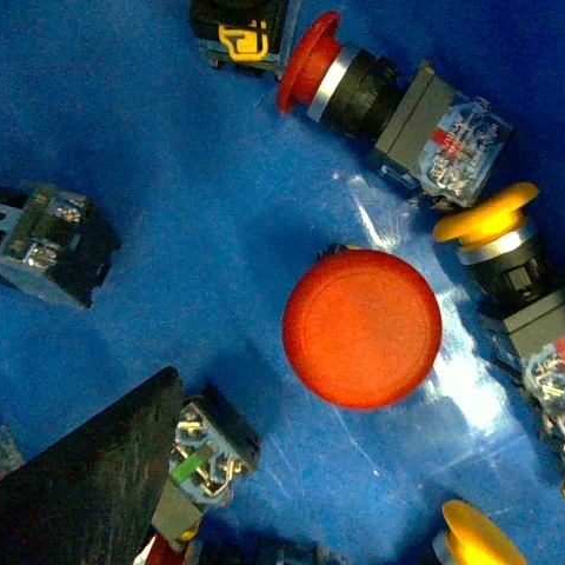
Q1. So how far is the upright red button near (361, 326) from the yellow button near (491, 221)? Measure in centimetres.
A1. 6.8

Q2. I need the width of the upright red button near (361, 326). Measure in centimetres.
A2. 3.6

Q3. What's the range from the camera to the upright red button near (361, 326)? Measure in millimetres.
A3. 105

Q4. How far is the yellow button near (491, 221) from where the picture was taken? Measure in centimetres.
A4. 14.7

